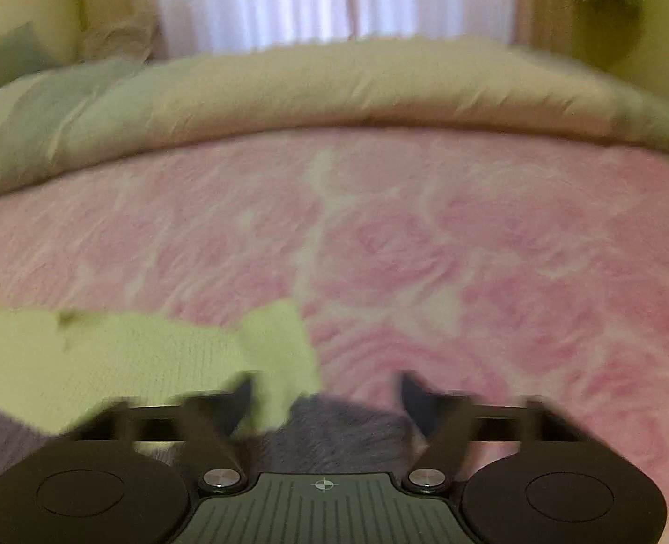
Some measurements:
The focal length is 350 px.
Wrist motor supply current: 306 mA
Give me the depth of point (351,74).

Approximately 507 mm.

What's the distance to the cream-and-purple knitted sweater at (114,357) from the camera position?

Approximately 181 mm.

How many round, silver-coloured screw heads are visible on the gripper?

Two silver-coloured screw heads are visible.

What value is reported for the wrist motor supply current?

306 mA

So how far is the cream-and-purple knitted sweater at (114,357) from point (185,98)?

502 mm or so.

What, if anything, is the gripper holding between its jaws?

The gripper does not appear to be holding anything, as its jaws are open.

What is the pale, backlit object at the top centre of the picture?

It is a light-coloured curtain.

